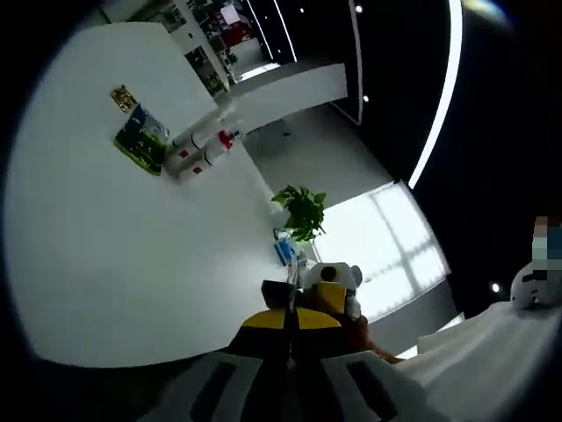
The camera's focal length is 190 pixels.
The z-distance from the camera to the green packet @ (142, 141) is 0.7 feet.
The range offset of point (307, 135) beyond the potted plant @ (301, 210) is 6.6 feet.
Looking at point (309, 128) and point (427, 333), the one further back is point (309, 128).
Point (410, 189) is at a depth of 8.1 feet.
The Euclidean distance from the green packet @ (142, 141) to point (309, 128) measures 11.4 feet.
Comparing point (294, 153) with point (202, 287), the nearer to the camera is point (202, 287).
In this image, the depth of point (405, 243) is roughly 7.4 feet.
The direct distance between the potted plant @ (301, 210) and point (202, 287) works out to 3.0 feet.
